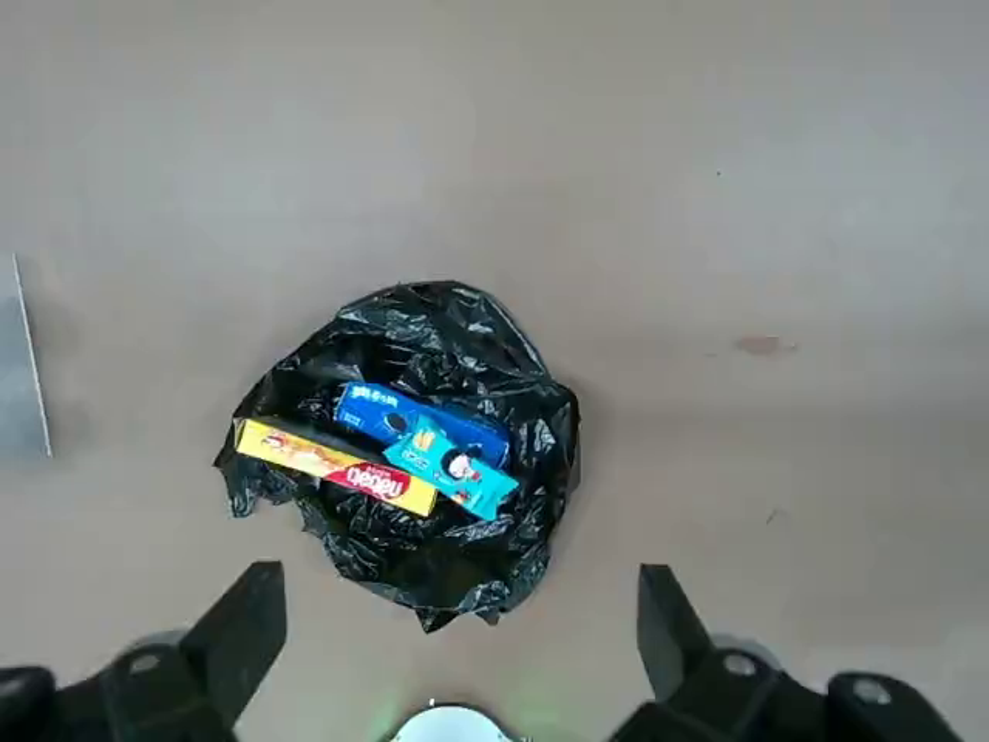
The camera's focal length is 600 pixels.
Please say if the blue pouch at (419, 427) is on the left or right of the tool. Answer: Left
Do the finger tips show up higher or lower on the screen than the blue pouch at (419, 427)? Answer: Lower
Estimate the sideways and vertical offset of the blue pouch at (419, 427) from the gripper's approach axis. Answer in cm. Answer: 7.5 centimeters left / 5.1 centimeters down
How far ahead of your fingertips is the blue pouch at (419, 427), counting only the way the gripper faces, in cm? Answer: 42.7 centimeters
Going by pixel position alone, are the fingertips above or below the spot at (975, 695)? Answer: Above
